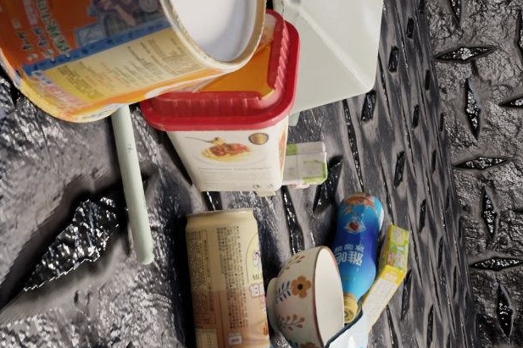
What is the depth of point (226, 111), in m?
0.56
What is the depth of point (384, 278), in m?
1.05
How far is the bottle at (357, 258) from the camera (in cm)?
103.2
